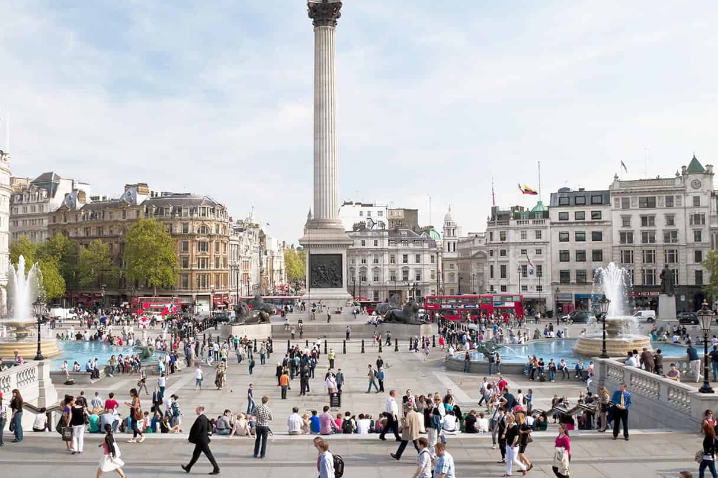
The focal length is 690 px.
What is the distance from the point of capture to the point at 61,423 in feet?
57.1

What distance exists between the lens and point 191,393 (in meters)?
29.0

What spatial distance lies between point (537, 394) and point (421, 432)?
14.1 m

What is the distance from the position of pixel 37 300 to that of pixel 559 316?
189 feet

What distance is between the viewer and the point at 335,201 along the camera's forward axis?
64.0m

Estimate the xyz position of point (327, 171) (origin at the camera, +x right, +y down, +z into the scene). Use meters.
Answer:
(-2.95, -6.29, 63.74)

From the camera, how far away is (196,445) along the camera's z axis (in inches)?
556

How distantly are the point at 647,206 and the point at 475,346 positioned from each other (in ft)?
142

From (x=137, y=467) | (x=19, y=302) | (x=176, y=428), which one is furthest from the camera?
(x=19, y=302)

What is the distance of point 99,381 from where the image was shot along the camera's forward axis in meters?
31.9

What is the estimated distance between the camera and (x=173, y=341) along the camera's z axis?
4609cm

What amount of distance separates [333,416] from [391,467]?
7521mm

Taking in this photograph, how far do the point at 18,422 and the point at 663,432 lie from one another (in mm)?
16257

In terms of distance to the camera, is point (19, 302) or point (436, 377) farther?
point (19, 302)

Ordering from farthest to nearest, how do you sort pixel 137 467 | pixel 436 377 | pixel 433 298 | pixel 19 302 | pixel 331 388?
pixel 433 298 → pixel 19 302 → pixel 436 377 → pixel 331 388 → pixel 137 467

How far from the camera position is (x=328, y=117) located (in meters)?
63.7

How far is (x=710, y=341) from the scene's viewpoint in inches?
1650

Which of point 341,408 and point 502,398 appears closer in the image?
point 502,398

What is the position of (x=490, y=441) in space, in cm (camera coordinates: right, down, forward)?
(328, 507, 1757)

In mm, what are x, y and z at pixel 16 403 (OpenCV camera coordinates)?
(-8568, 4111, 16999)

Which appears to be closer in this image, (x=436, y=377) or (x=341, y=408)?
(x=341, y=408)

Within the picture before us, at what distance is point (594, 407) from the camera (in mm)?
19816

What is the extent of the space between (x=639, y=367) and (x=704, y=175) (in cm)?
5844
